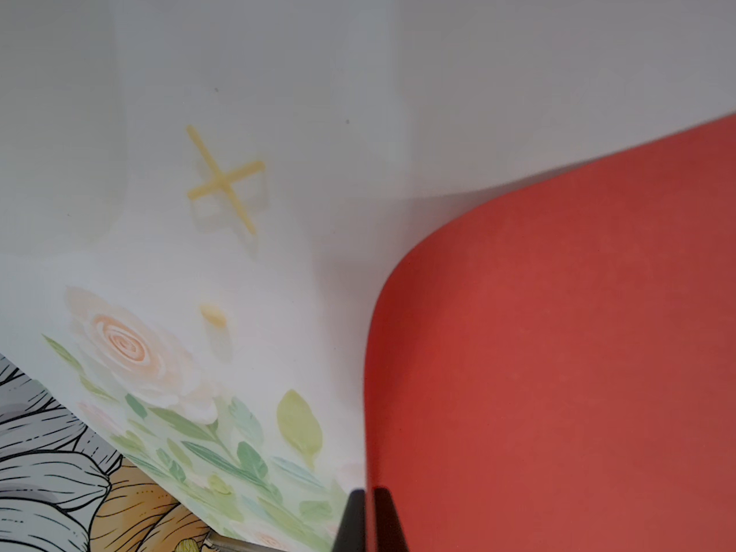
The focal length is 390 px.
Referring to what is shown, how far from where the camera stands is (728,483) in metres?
0.108

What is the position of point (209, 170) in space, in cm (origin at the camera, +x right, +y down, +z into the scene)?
(-4.5, -2.8, 11.4)

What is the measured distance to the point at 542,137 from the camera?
0.076 m

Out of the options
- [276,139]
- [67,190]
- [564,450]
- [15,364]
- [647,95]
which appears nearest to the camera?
[647,95]

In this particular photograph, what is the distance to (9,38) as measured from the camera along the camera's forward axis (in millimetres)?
114

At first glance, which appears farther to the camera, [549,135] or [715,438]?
[715,438]

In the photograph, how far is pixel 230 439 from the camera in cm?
23.1

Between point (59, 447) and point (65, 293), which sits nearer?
point (65, 293)

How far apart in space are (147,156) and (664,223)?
0.135m

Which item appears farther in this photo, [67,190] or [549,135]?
[67,190]

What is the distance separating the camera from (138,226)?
0.143 meters

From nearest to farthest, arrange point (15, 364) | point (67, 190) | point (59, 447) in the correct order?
point (67, 190) → point (15, 364) → point (59, 447)

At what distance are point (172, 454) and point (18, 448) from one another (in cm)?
14.3

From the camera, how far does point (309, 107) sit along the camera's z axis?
0.091 meters

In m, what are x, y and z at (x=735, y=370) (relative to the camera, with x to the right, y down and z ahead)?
(0.086, 0.021, 0.089)

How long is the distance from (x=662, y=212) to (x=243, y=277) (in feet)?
0.391

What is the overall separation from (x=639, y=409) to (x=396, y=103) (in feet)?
0.321

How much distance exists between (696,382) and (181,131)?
14.7 cm

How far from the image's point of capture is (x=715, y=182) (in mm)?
70

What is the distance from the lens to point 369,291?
0.388 feet

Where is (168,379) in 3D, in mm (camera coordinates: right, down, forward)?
(-109, 53, 213)

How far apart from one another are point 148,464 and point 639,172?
401mm

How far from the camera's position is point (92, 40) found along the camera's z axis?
104 mm
